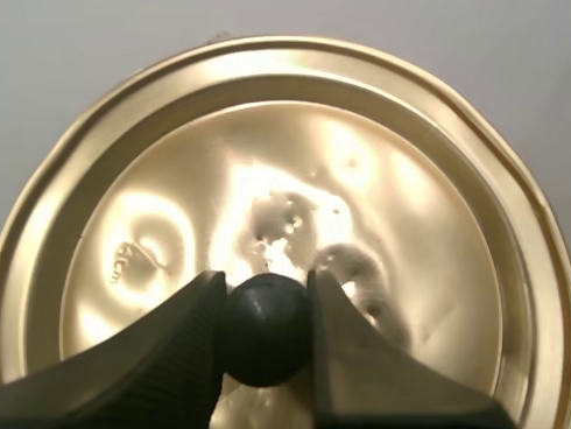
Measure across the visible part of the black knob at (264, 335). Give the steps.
Real size ≈ 2.7 cm
Opposite edges: (264, 274), (264, 386)
Apparent size = 386 - 274 = 112 px
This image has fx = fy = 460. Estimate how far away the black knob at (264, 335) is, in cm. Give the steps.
Depth = focal length * real size / apparent size = 460 * 2.7 / 112 = 11.1 cm
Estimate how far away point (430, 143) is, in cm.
13.8
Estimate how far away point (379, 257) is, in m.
0.135
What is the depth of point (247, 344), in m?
0.110
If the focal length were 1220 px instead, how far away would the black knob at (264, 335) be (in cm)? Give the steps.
Depth = focal length * real size / apparent size = 1220 * 2.7 / 112 = 29.4 cm
